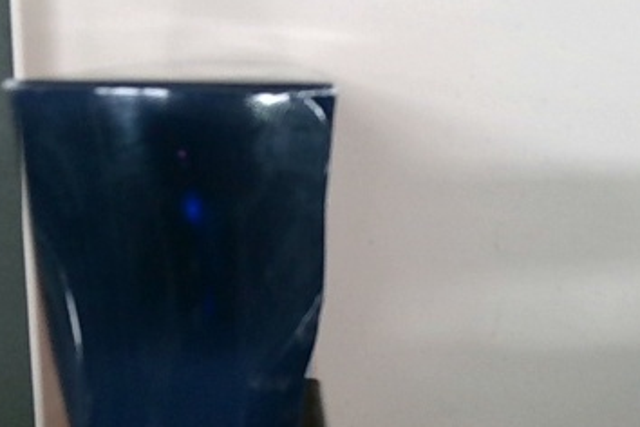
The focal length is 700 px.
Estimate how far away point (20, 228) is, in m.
0.198
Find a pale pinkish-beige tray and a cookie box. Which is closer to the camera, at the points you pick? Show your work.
Pale pinkish-beige tray: at (550, 98), depth ≈ 18.7 cm
Cookie box: at (174, 315), depth ≈ 10.2 cm
Depths: 10.2 < 18.7
Answer: cookie box
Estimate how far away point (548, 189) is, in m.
0.191
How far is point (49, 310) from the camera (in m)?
0.105
